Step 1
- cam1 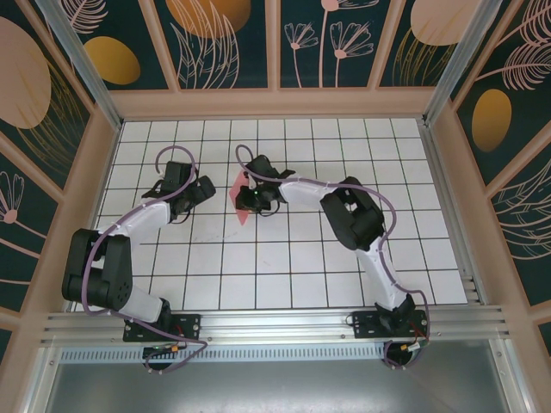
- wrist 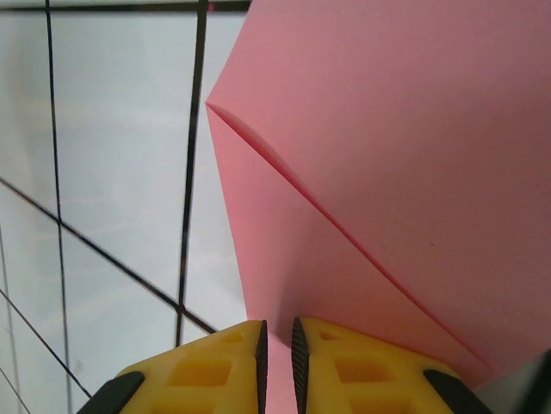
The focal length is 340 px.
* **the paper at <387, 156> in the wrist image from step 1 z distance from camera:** 71 mm
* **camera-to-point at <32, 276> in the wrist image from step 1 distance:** 222 mm
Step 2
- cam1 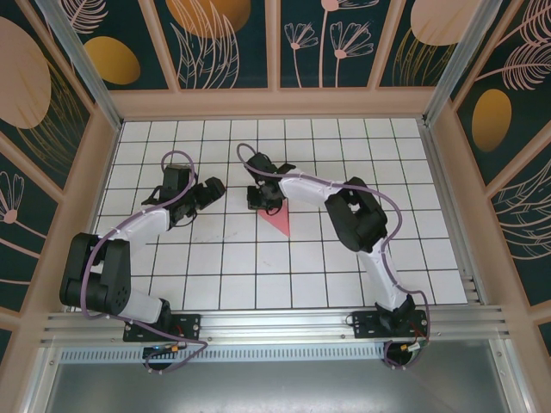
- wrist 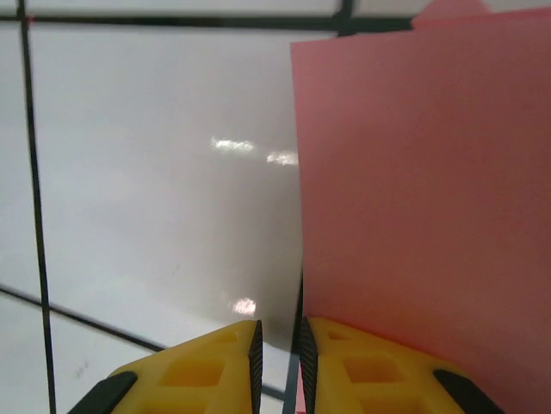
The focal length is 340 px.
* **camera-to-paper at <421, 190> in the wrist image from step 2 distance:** 71 mm
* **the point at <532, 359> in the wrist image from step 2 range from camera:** 72 mm
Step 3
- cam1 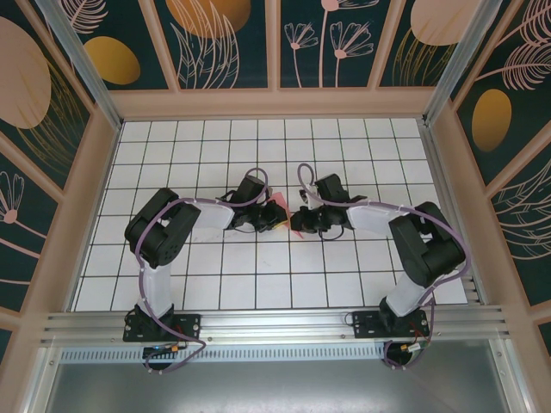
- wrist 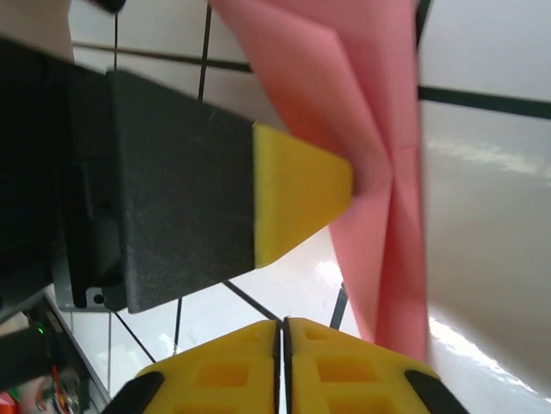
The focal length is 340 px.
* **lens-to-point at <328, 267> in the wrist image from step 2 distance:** 85 mm
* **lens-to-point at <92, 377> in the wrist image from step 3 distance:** 349 mm
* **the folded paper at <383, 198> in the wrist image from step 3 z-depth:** 107 mm
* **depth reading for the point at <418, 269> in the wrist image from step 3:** 103 mm
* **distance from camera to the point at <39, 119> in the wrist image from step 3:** 78 mm
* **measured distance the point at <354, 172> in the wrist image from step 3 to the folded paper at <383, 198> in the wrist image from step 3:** 13 mm
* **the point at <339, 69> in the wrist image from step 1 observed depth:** 74 mm
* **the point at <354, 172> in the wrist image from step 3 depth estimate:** 113 mm
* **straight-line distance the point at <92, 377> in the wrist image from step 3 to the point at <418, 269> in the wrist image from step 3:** 372 mm
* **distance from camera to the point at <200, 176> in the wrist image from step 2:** 94 mm
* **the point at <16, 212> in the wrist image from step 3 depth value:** 74 mm
